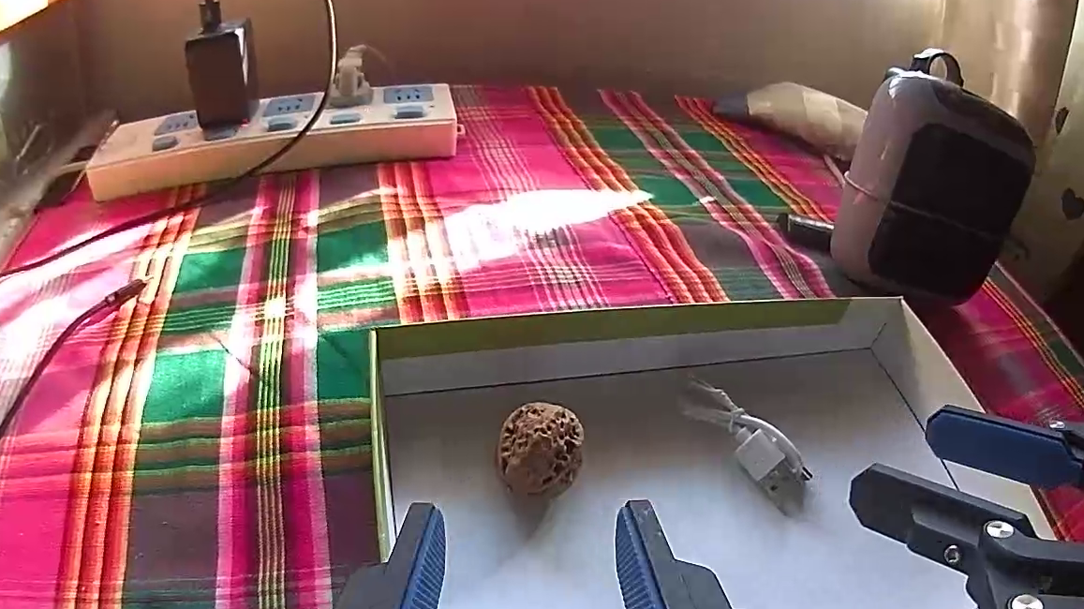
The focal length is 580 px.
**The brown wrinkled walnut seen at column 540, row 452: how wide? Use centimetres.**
2.6 cm

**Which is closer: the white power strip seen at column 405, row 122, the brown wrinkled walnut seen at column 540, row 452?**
the brown wrinkled walnut

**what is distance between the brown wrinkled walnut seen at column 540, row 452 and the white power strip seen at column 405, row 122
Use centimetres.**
24.8 cm

